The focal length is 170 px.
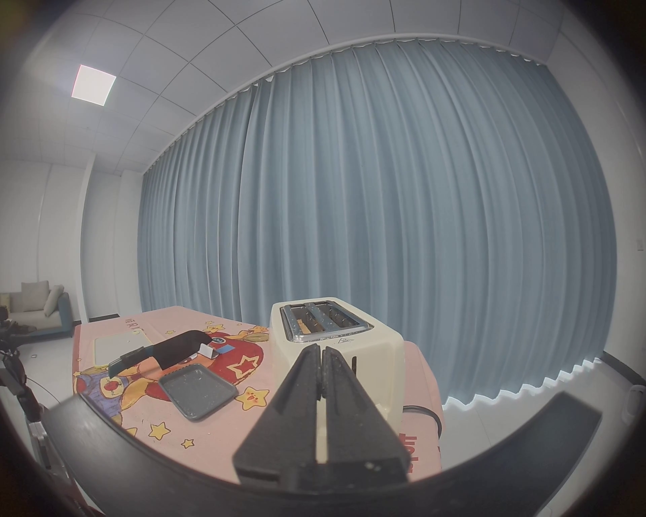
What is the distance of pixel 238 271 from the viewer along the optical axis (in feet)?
3.984

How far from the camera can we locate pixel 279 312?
268 mm

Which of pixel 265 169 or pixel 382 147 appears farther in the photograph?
pixel 265 169

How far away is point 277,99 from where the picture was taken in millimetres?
1174

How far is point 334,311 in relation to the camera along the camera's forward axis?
27.7 centimetres

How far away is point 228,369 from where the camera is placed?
0.324 meters

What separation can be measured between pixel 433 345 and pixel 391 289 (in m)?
0.434

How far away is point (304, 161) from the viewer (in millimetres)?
1089

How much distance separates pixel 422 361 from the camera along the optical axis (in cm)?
32.7

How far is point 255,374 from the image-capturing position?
12.44 inches

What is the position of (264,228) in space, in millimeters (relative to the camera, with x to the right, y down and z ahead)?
(-409, -208, 1179)

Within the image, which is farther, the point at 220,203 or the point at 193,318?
the point at 220,203

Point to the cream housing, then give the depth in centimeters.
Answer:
(382, 361), 13.9 centimeters

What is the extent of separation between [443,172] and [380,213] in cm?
45.4

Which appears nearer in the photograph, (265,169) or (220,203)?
(265,169)

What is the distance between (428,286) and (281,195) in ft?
3.612

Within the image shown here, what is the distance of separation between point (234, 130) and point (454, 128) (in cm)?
179.4

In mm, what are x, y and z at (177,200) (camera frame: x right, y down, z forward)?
(-1728, -686, 1647)
